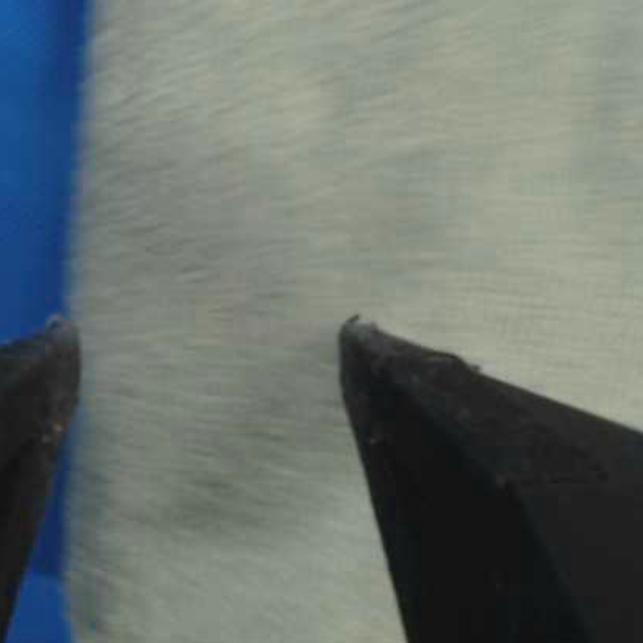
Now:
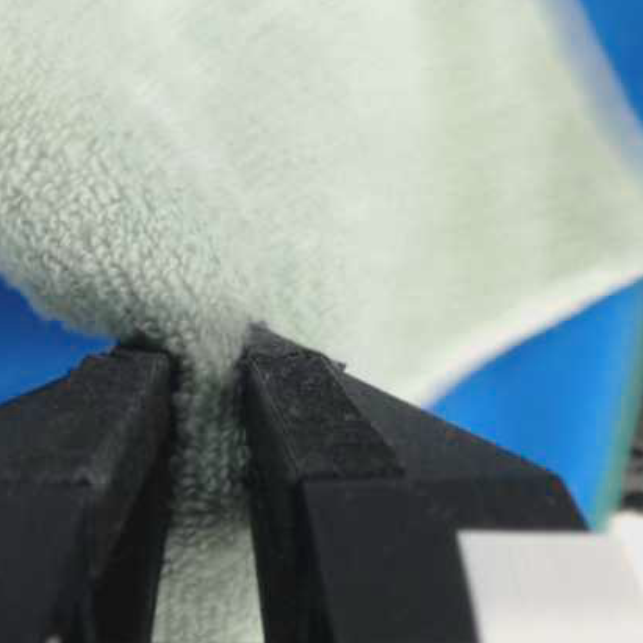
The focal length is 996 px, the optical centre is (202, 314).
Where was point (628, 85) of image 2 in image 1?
out of view
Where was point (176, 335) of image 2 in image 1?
moved
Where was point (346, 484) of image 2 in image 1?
on the gripper
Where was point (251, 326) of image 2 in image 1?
moved
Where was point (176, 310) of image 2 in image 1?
moved
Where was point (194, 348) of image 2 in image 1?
moved
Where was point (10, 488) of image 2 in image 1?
on the gripper
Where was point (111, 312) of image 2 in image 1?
moved
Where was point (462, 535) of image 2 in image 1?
on the gripper
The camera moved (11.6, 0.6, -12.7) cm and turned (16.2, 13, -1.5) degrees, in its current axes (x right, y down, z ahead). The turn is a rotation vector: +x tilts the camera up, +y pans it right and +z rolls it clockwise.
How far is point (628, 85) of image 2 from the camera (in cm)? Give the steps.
Match in image 1: out of view, so can't triangulate
Depth by eye ≈ 30.9 cm
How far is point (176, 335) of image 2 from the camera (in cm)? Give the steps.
Match in image 1: it moved, so can't triangulate
Depth by eye ≈ 14.0 cm
